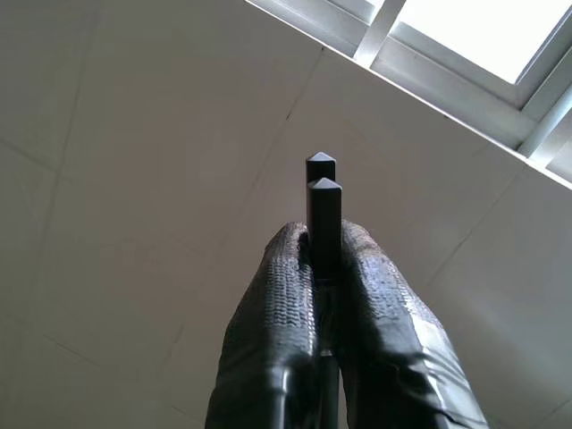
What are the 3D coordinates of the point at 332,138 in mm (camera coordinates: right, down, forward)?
(39, -58, 299)

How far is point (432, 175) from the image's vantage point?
293 millimetres

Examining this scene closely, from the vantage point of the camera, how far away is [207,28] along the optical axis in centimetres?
29.0

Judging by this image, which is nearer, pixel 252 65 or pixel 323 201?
pixel 323 201

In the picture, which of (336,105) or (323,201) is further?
(336,105)

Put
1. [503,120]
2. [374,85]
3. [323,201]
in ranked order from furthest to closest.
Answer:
1. [503,120]
2. [374,85]
3. [323,201]

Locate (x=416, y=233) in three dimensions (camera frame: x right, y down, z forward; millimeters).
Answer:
(114, 22, 311)

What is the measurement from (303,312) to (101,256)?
392 mm

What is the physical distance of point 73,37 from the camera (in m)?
0.316

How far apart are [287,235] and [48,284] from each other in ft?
1.472

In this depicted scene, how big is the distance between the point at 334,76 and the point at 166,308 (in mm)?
296

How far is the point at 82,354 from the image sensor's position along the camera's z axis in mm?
449

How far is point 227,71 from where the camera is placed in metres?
0.298

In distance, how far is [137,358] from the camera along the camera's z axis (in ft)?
1.415

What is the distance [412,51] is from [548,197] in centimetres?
17.4

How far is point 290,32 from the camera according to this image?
0.917 feet

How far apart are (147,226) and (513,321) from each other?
35.9 centimetres

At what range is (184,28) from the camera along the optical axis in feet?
0.964

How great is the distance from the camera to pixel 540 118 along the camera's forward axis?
336 mm

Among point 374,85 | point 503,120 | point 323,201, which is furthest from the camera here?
point 503,120

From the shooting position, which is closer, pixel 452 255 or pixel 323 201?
pixel 323 201

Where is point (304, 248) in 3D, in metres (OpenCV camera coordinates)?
(0.004, 0.009, 0.079)
